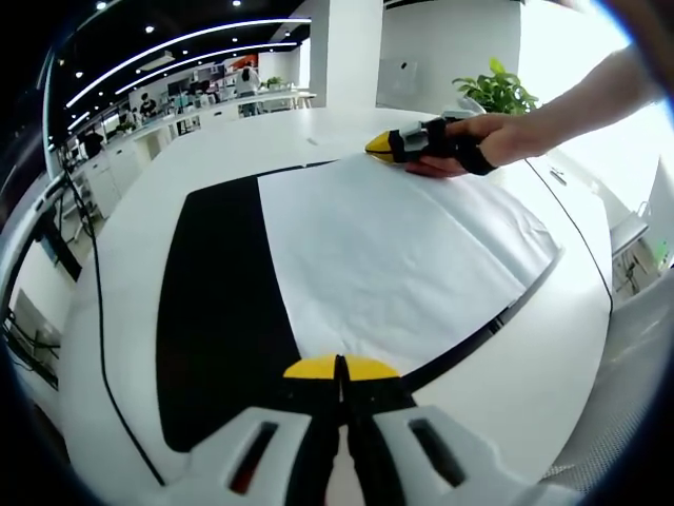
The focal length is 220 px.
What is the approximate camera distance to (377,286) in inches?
6.30

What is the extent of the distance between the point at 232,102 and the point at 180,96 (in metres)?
2.72

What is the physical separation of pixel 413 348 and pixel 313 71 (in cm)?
324.1

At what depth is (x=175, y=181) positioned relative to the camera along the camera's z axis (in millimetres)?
310

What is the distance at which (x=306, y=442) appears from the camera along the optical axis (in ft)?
0.15

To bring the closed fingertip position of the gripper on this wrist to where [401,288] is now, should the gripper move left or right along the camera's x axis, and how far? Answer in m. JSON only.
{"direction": "right", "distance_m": 0.042}

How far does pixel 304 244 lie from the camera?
0.632 feet

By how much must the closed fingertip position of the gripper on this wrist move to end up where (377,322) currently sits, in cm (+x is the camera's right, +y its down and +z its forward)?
(2.1, -1.3, 2.4)

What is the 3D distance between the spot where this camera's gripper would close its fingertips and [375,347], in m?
0.02

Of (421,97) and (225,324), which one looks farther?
(421,97)

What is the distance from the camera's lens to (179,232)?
8.08 inches

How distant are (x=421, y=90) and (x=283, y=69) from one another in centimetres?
445.0

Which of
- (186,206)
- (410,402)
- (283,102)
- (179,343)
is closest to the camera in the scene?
(410,402)

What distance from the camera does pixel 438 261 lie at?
17.5 cm

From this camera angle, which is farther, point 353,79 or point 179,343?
point 353,79

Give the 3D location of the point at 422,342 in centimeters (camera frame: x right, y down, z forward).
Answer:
(5.3, 5.7, 12.8)

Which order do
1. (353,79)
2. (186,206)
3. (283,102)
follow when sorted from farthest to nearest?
1. (283,102)
2. (353,79)
3. (186,206)

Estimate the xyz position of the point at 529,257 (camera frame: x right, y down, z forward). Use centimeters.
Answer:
(20.7, 0.5, 17.7)

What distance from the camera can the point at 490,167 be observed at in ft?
0.68

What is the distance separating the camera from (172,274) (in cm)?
16.2

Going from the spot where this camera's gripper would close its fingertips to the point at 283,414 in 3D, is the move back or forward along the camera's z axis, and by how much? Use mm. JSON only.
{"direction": "back", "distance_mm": 58}

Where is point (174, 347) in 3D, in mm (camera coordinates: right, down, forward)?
(-118, 67, 115)

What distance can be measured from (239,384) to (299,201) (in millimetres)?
193

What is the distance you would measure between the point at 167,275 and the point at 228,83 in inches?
198.05

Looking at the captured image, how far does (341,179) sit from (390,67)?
11.590 feet

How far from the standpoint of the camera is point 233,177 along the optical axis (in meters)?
0.30

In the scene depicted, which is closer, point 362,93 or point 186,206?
point 186,206
